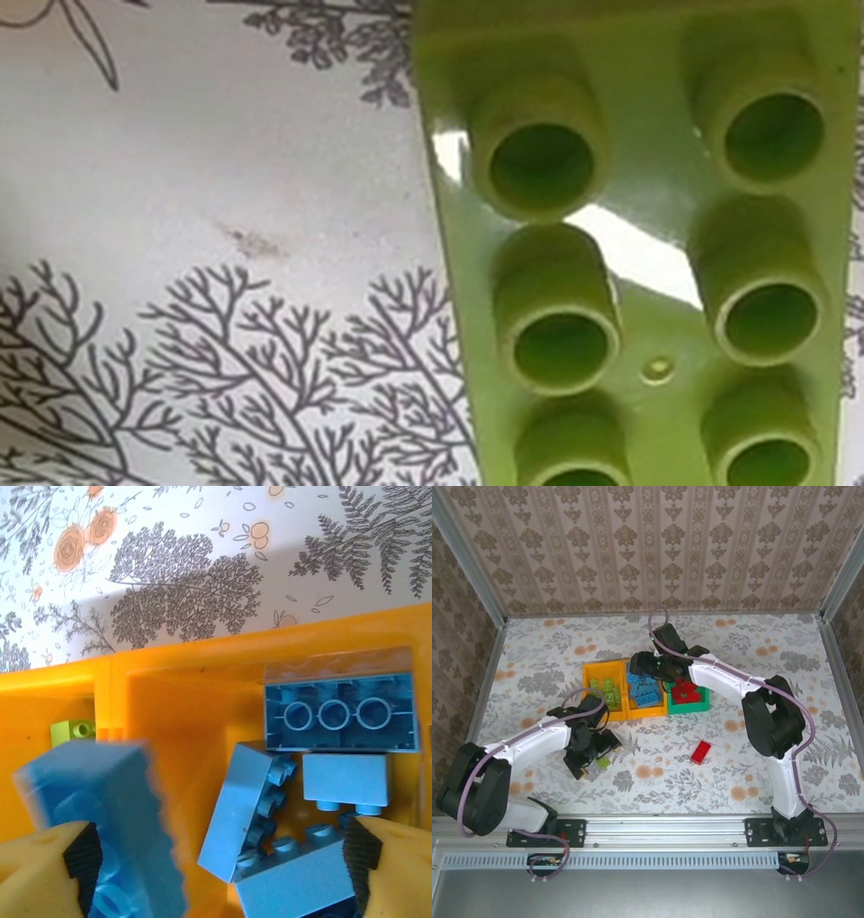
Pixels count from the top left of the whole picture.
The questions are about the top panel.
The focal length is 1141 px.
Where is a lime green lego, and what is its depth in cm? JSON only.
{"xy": [643, 306], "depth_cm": 9.1}
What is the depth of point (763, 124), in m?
0.082
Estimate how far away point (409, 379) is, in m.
0.103
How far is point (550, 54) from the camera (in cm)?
7.8
